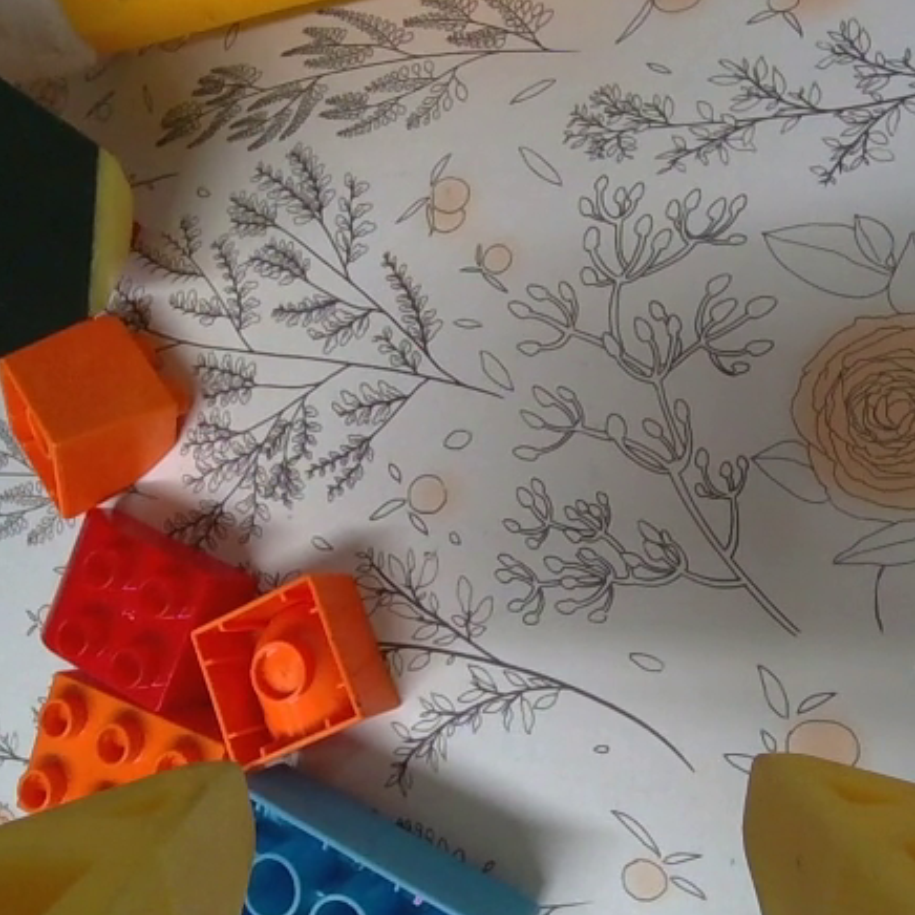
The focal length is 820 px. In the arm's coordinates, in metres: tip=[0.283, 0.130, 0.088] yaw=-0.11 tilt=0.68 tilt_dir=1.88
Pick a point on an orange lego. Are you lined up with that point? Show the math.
Orange lego: at (288, 670)
Spot straight below the gripper: (614, 722)
Gap right in the image: about -0.065 m
Gap up in the image: about 0.011 m
Image right, in the arm's axes = (cos(yaw), sin(yaw)) = (cos(-0.11), sin(-0.11)) = (0.994, -0.110)
Image up, in the arm's axes = (-sin(yaw), cos(yaw)) = (0.110, 0.994)
Move = gap right * image right + gap up * image up = -0.065 * (0.994, -0.110) + 0.011 * (0.110, 0.994) = (-0.063, 0.018) m
Target = tip + move = (0.283, 0.130) + (-0.063, 0.018) = (0.220, 0.148) m
Distance to move = sqrt((-0.063)^2 + 0.018^2) = 0.066 m
Lined up (within 0.02 m)? 0.066 >= 0.02, so no
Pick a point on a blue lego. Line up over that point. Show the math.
Blue lego: at (368, 907)
Spot straight below the gripper: (614, 722)
Gap right in the image: about -0.044 m
Gap up in the image: about -0.032 m
Image right, in the arm's axes = (cos(yaw), sin(yaw)) = (cos(-0.11), sin(-0.11)) = (0.994, -0.110)
Image up, in the arm's axes = (-sin(yaw), cos(yaw)) = (0.110, 0.994)
Move = gap right * image right + gap up * image up = -0.044 * (0.994, -0.110) + (-0.032) * (0.110, 0.994) = (-0.047, -0.027) m
Target = tip + move = (0.283, 0.130) + (-0.047, -0.027) = (0.236, 0.103) m
Distance to move = sqrt((-0.047)^2 + (-0.027)^2) = 0.054 m
Lined up already (within 0.02 m)? 0.054 >= 0.02, so no
